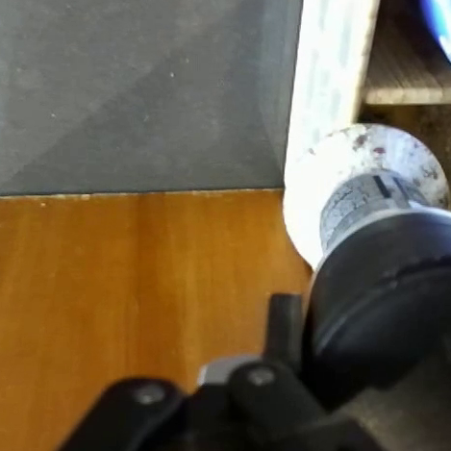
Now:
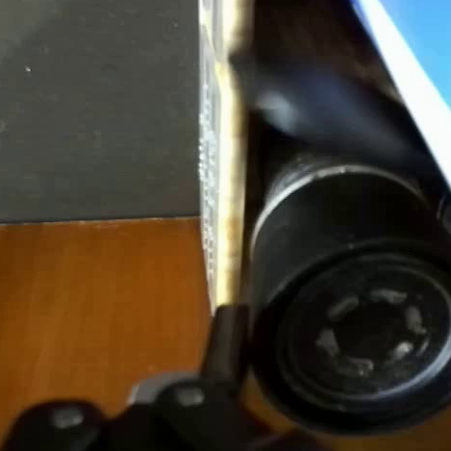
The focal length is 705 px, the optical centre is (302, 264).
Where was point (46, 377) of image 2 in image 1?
[195, 298]
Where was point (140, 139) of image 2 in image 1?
[245, 128]
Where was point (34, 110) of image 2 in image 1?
[171, 104]
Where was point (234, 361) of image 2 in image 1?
on the gripper
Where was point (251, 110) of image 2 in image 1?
[363, 104]
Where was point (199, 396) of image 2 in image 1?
on the gripper
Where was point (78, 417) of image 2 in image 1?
on the gripper
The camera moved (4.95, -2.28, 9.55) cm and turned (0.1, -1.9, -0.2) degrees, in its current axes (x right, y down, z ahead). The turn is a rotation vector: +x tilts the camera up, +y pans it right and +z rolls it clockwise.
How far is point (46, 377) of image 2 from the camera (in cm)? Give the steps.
Same point in image 1: (195, 298)
Lens distortion: small
With the camera's turn undone = (195, 298) rotated by (-0.1, 1.9, 0.2) degrees = (219, 299)
Disparity in x = 219 − 46 = 173 px
Pixels from centre = 219 − 302 = -83 px
Depth = (focal length × move right − pixels from centre × move ahead) ÷ disparity = (705 × 4.95 − (-83) × 9.55) ÷ 173 = (3489.75 − (-792.65)) ÷ 173 = 4282.4 ÷ 173 = 24.8 cm
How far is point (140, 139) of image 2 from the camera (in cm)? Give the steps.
Same point in image 1: (245, 128)
Lens distortion: small
With the camera's turn undone = (245, 128) rotated by (-0.1, 1.9, 0.2) degrees = (269, 129)
Disparity in x = 269 − 140 = 129 px
Pixels from centre = 269 − 302 = -33 px
Depth = (focal length × move right − pixels from centre × move ahead) ÷ disparity = (705 × 4.95 − (-33) × 9.55) ÷ 129 = (3489.75 − (-315.15)) ÷ 129 = 3804.9 ÷ 129 = 29.5 cm
